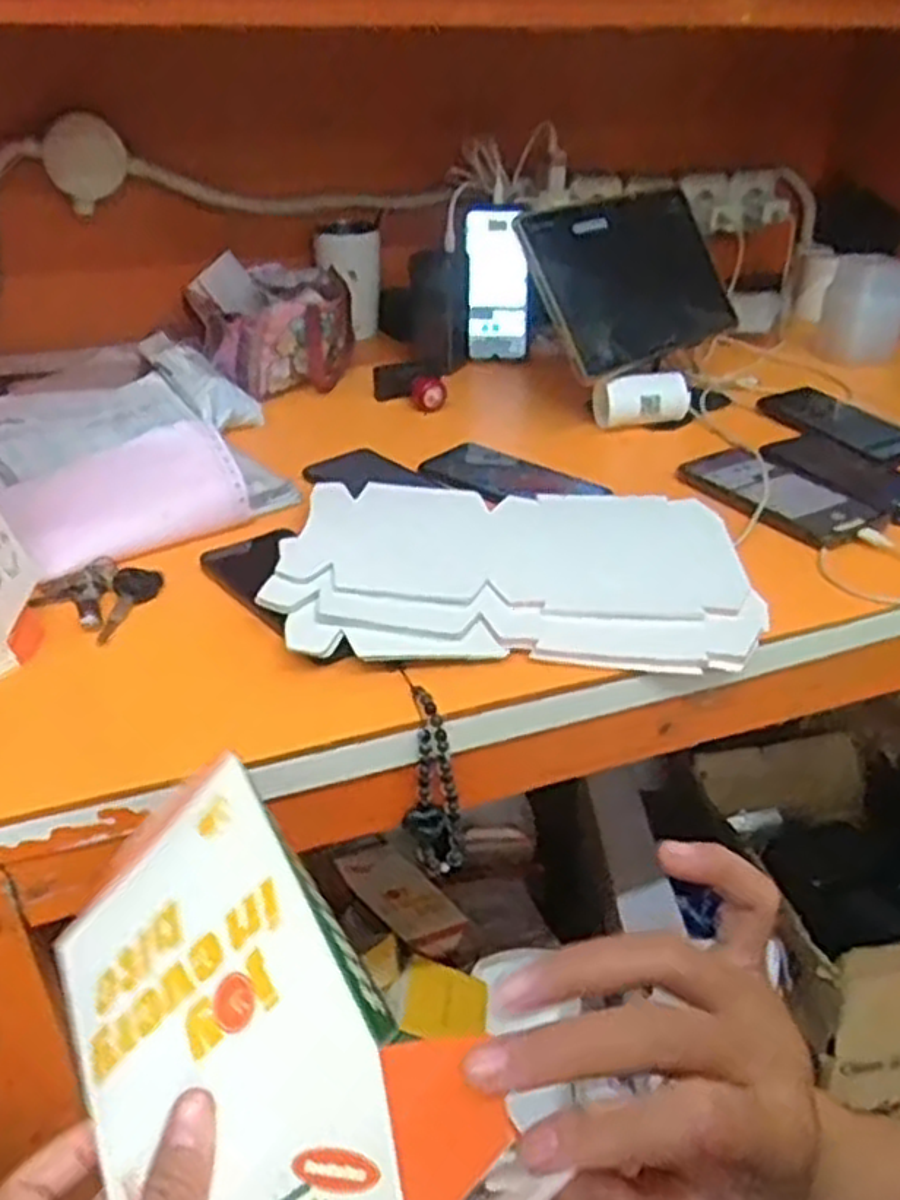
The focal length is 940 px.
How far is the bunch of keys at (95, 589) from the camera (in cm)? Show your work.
Edges: (29, 606), (164, 578)
Physical size ≈ 9.5 cm
Size in the image = √((164 - 29)² + (606 - 578)²) = 138 px
Depth = focal length × physical size / size in the image = 940 × 9.5 / 138 = 64.7 cm
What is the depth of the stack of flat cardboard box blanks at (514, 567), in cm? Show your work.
Edges: (262, 586), (767, 602)
Physical size ≈ 36.2 cm
Size in the image = √((767 - 262)² + (602 - 586)²) = 505 px
Depth = focal length × physical size / size in the image = 940 × 36.2 / 505 = 67.4 cm
